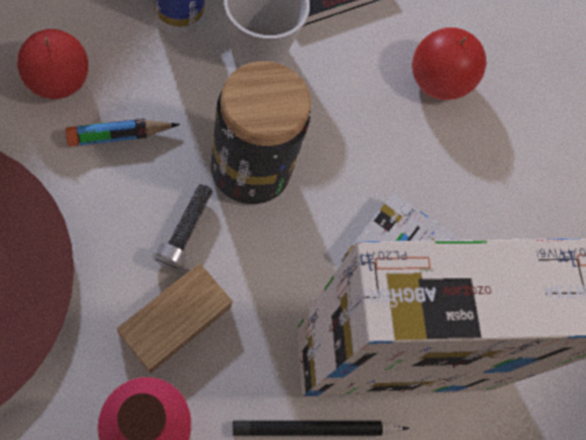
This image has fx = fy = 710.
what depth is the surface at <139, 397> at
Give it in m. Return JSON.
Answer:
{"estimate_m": 0.436}
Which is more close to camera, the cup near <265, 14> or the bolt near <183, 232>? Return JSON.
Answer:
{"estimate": "bolt"}
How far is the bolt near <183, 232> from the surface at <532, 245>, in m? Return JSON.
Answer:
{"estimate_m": 0.300}
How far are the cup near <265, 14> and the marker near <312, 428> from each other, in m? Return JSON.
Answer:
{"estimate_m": 0.401}
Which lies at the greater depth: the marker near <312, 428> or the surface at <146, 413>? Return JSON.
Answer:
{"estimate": "marker near <312, 428>"}
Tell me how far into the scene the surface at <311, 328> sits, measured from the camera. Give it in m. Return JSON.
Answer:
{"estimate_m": 0.552}
